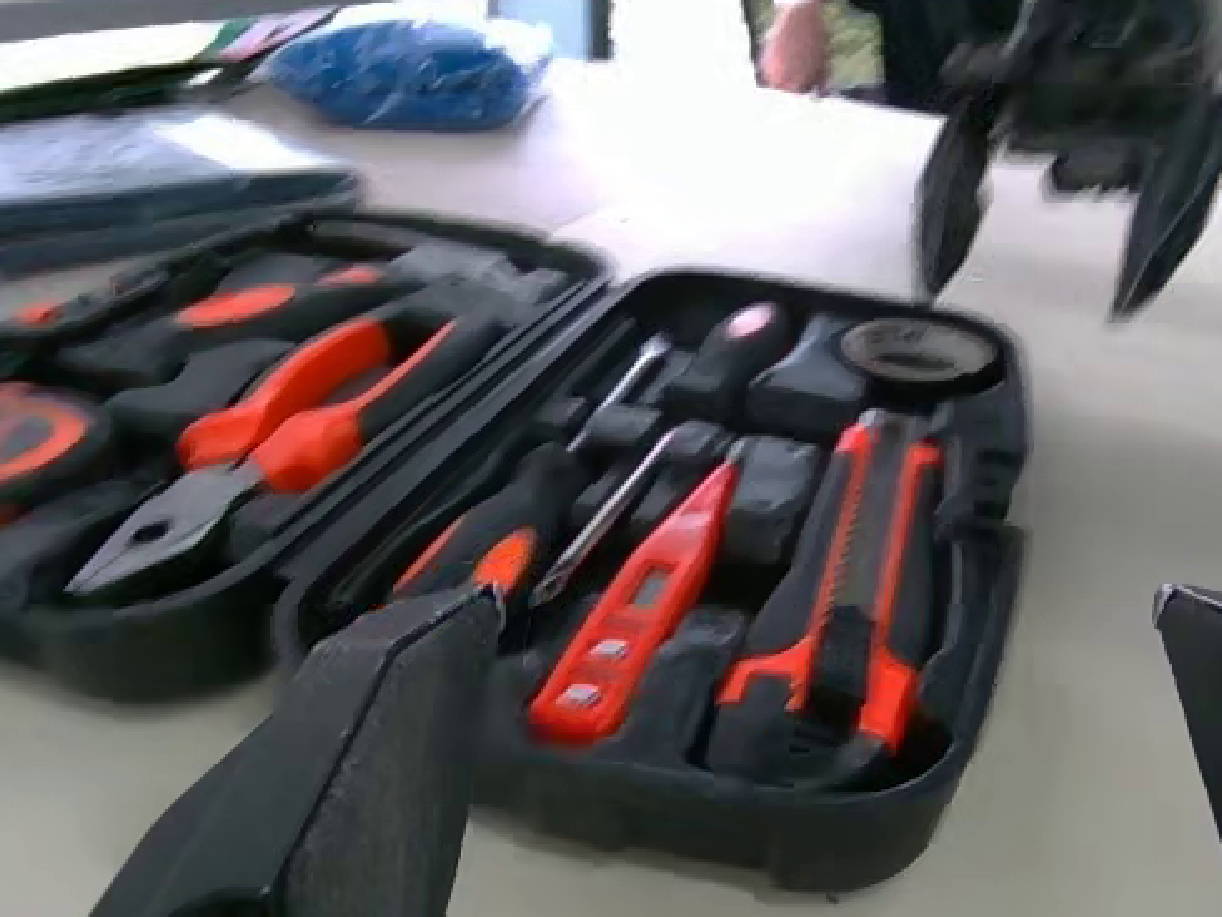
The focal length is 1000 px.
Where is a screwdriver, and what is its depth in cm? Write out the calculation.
Pixel: (835, 650)
Endpoints: (782, 578), (924, 646)
Span in pixels = √((924 − 782)² + (646 − 578)²) = 157 px
Real span ≈ 3.6 cm
Depth = focal length × real span ÷ span in pixels = 1000 × 3.6 ÷ 157 = 22.9 cm
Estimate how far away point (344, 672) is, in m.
0.07
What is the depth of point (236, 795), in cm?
6.4
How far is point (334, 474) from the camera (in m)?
0.23
